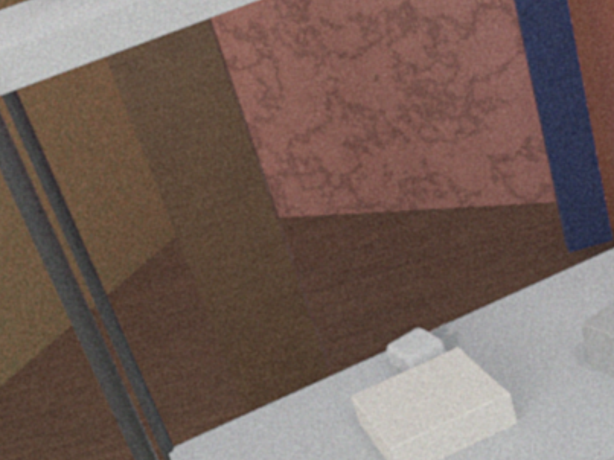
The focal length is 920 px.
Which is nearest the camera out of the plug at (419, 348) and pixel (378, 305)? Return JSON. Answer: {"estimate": "plug at (419, 348)"}
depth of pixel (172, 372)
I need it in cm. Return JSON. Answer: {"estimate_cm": 273}
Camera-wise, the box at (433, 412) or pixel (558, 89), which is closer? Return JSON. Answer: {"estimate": "box at (433, 412)"}
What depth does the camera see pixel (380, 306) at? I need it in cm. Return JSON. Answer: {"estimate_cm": 271}
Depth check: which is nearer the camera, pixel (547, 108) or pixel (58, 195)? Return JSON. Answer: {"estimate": "pixel (58, 195)"}
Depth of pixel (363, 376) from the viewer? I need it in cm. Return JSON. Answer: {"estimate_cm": 61}
